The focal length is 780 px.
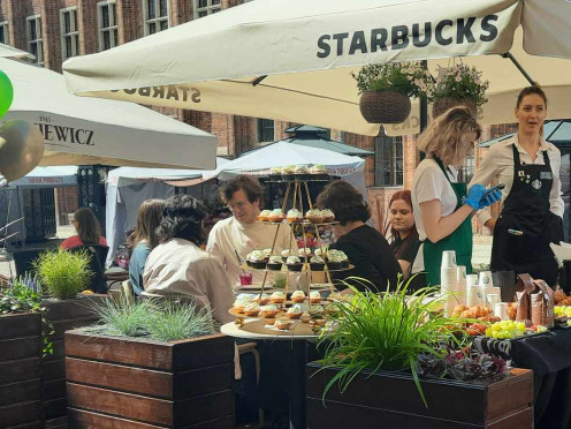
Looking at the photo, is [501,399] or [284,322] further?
[284,322]

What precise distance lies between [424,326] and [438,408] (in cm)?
35

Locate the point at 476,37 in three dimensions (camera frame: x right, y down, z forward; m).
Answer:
(0.72, -0.66, 2.92)

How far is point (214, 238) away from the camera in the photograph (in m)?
5.53

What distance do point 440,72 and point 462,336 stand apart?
3.07 meters

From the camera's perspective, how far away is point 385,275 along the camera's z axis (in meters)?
4.21

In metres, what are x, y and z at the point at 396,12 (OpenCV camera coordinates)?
(0.47, -0.83, 3.27)

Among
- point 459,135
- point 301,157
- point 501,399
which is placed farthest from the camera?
point 301,157

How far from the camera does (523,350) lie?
2859mm

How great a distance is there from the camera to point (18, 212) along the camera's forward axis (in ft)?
83.3

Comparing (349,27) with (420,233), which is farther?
(420,233)

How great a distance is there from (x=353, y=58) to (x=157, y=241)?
289cm

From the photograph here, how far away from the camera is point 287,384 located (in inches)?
178

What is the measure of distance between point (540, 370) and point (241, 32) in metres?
2.10

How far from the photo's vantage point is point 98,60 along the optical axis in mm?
4627

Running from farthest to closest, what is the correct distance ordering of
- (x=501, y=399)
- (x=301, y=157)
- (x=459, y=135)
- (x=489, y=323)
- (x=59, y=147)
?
(x=301, y=157), (x=59, y=147), (x=459, y=135), (x=489, y=323), (x=501, y=399)

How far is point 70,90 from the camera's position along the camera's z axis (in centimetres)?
469

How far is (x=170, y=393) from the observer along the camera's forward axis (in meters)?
3.48

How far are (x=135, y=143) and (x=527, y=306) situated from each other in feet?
12.8

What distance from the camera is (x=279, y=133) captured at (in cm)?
2612

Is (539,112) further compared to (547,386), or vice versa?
(539,112)

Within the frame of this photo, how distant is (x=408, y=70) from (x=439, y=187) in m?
1.20

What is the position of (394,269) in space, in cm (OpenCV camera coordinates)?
(60, 30, 425)
